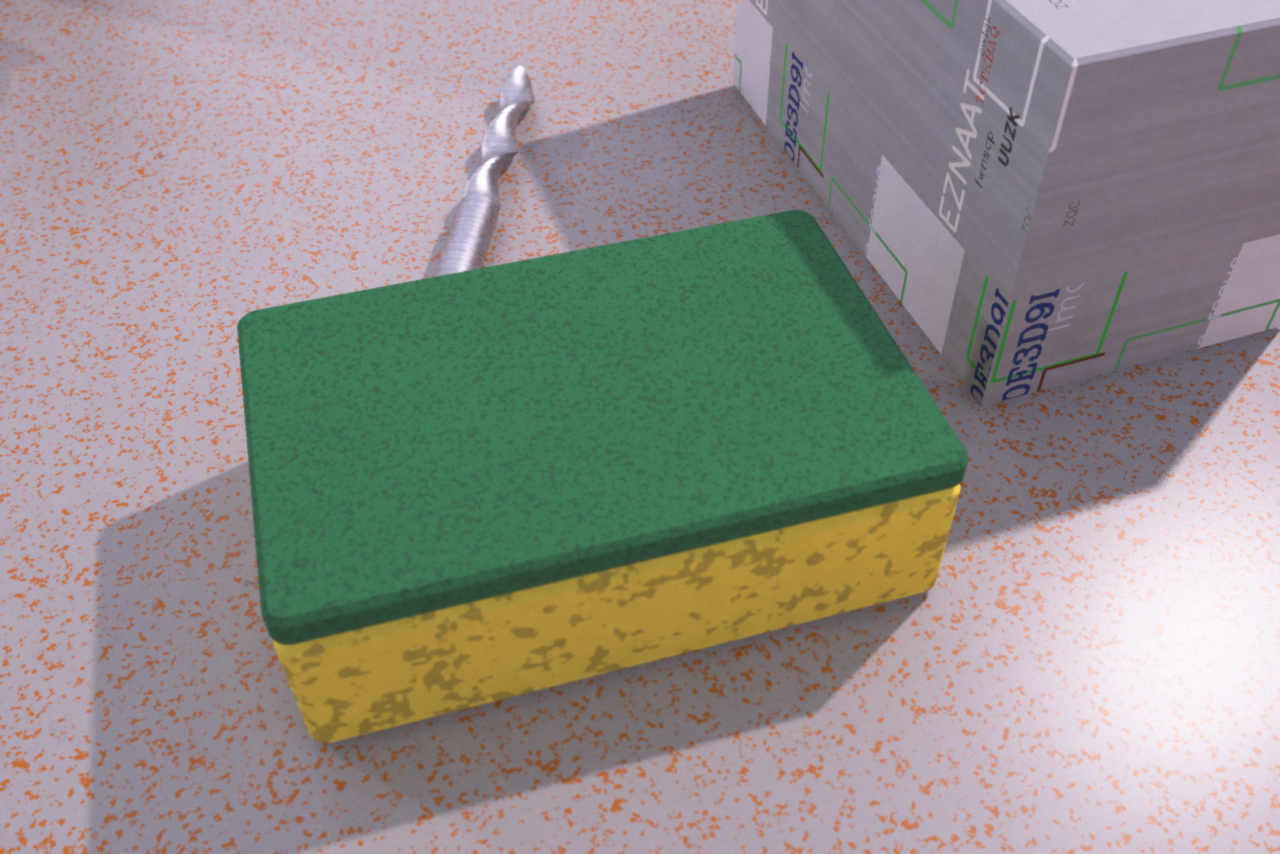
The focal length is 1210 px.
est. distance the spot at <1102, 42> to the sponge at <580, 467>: 10.3 centimeters
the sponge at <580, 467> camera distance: 18.1 centimeters
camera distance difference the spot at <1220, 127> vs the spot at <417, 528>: 2.9 centimeters
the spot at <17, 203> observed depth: 28.7 centimeters
